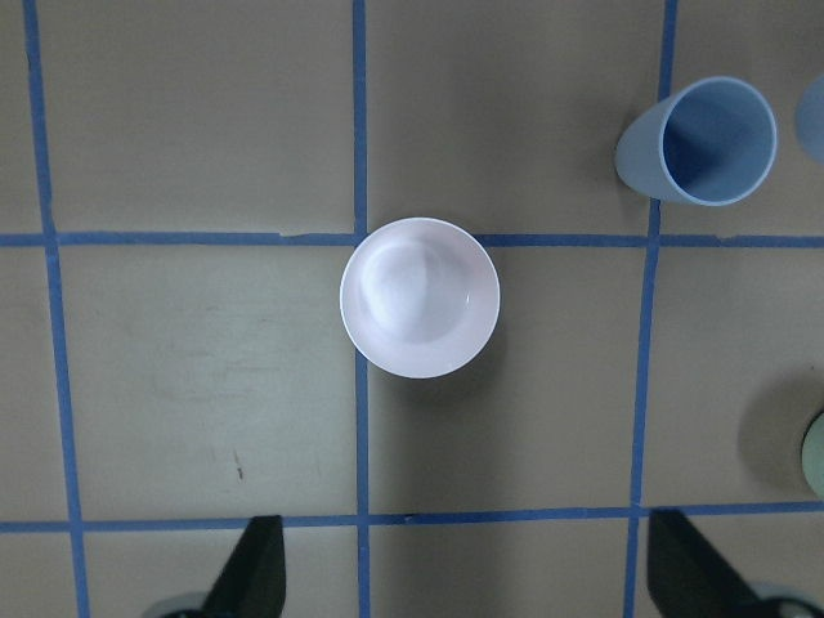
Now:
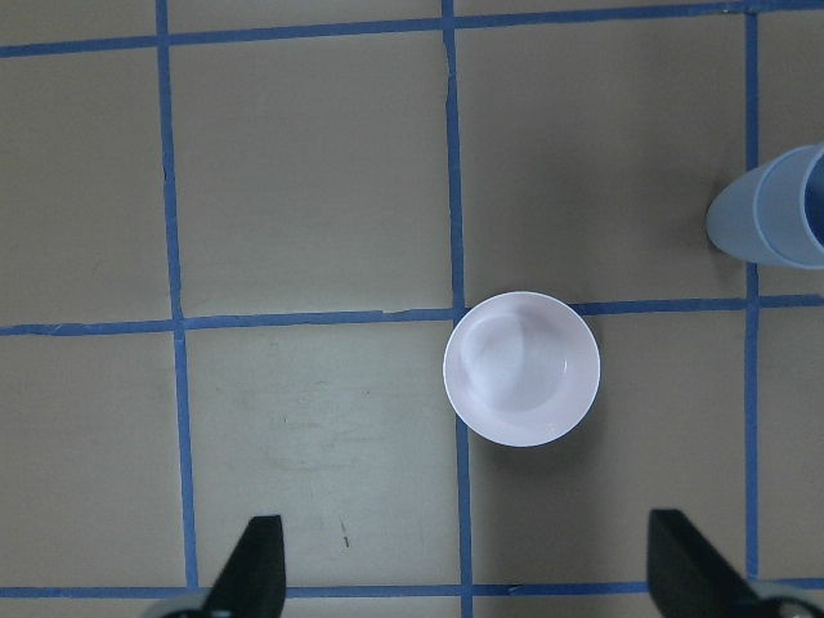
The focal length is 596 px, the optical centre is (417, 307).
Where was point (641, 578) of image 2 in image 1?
[535, 507]
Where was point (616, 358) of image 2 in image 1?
[518, 291]
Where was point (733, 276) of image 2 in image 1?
[637, 212]
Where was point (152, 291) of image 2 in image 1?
[19, 202]
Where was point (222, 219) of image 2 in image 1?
[99, 124]
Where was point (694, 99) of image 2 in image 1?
[612, 24]
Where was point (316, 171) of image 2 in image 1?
[206, 76]
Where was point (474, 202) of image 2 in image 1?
[380, 121]
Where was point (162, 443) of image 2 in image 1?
[36, 369]
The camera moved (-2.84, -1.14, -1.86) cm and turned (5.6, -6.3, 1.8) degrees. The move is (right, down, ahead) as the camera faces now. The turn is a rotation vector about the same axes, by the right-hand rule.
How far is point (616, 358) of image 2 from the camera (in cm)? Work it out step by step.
In image 1: (518, 291)
Lens distortion: small
Without the rotation = (518, 291) rotated by (-5.6, 6.3, -1.8) degrees = (588, 345)
Shift in x = 588 - 616 = -28 px
Pixels from centre = 588 - 417 = 171 px
Depth = (focal length · move right - pixels from centre · move ahead) / shift = (596 · (-2.84) - 171 · (-1.86)) / (-28) = (-1692.64 - (-318.06)) / (-28) = -1374.58 / (-28) = 49.1 cm
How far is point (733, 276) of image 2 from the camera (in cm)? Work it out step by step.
In image 1: (637, 212)
Lens distortion: small
Without the rotation = (637, 212) rotated by (-5.6, 6.3, -1.8) degrees = (710, 260)
Shift in x = 710 - 733 = -23 px
Pixels from centre = 710 - 417 = 293 px
Depth = (focal length · move right - pixels from centre · move ahead) / shift = (596 · (-2.84) - 293 · (-1.86)) / (-23) = (-1692.64 - (-544.98)) / (-23) = -1147.66 / (-23) = 49.9 cm
